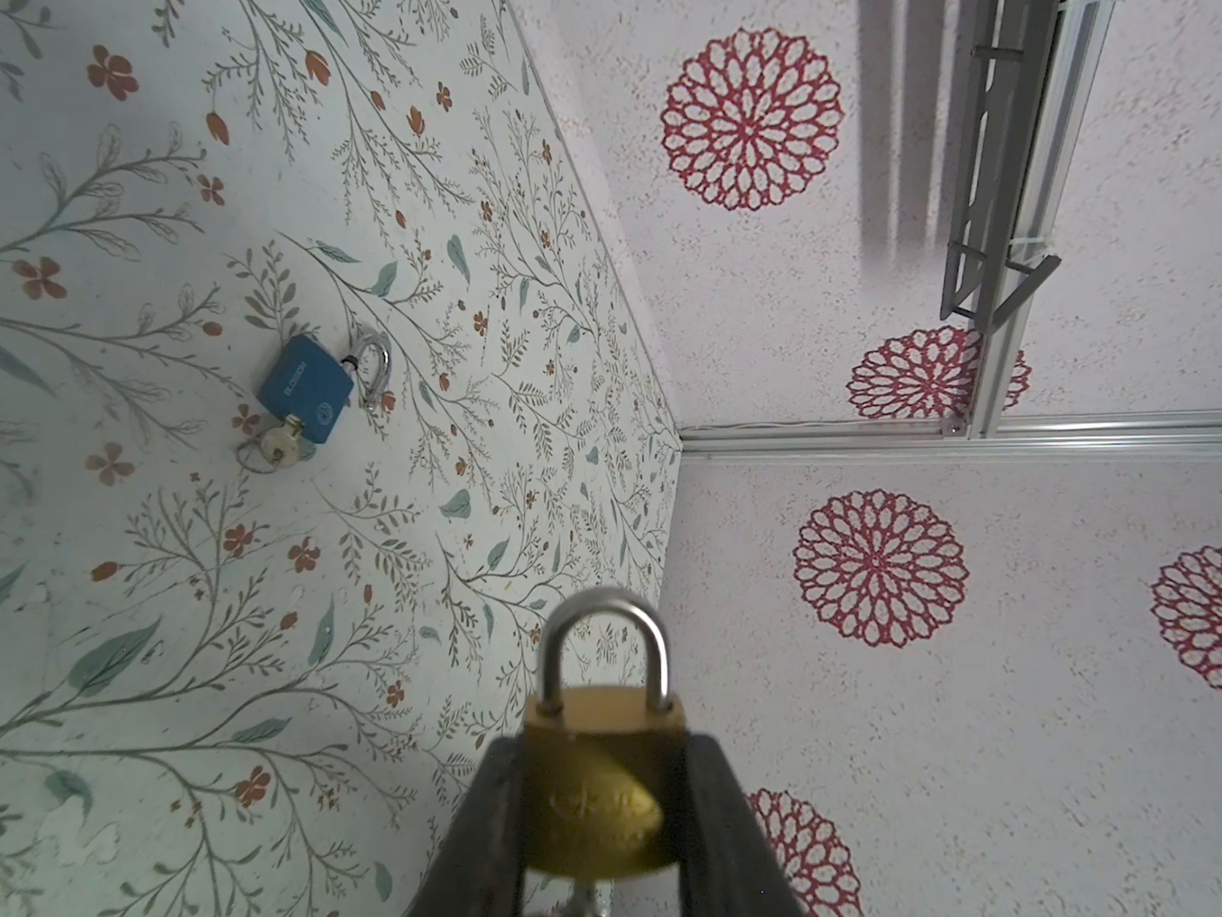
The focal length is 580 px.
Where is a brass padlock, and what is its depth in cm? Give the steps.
Pixel: (602, 734)
Edge pixels: (522, 733), (685, 733)
Span in pixels = 685 − 522 = 163 px
Actual span ≈ 2.3 cm
Depth = focal length × actual span ÷ span in pixels = 580 × 2.3 ÷ 163 = 8.2 cm
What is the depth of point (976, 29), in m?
0.380
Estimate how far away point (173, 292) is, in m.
0.236
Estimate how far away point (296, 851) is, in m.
0.282
